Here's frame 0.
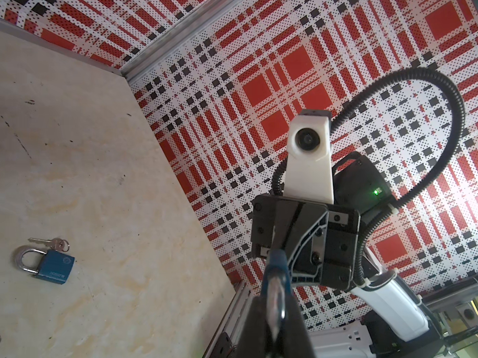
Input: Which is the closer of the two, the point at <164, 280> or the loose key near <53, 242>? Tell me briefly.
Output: the loose key near <53, 242>
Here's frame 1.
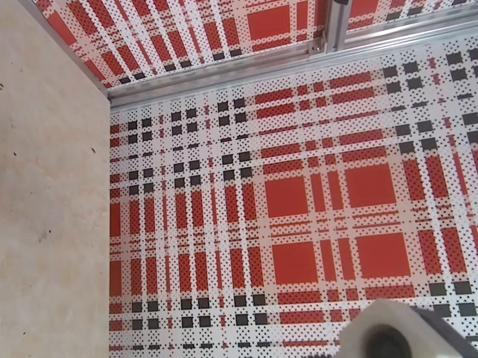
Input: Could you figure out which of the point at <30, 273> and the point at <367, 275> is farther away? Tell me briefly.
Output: It would be the point at <367, 275>.
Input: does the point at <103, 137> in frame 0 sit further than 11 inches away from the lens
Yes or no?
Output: yes
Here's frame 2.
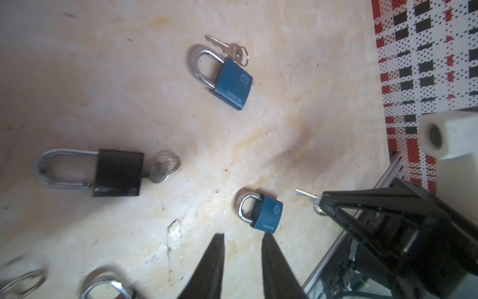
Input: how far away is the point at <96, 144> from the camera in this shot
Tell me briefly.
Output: About 4.9 inches from the camera.
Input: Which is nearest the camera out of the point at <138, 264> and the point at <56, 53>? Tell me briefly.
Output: Going with the point at <56, 53>.
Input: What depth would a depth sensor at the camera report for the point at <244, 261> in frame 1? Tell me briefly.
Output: Somewhere near 27.3 inches.
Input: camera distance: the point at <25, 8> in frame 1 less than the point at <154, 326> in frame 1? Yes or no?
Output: yes
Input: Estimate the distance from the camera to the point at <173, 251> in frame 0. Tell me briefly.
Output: About 23.0 inches.
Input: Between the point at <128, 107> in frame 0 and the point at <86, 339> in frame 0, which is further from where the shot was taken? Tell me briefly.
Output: I think the point at <128, 107> in frame 0.
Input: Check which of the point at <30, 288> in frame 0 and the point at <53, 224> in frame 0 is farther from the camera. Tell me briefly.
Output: Looks like the point at <53, 224> in frame 0.
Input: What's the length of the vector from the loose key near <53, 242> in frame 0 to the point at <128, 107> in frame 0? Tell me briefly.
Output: About 16.2 inches, straight-line.
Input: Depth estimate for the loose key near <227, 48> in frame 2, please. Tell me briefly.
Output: It's about 6.9 inches away.
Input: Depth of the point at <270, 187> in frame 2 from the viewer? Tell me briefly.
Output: About 8.5 inches.
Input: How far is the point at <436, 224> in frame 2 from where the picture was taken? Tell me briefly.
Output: Approximately 5.1 inches.
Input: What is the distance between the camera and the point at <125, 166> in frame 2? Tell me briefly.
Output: It's about 4.8 inches away.
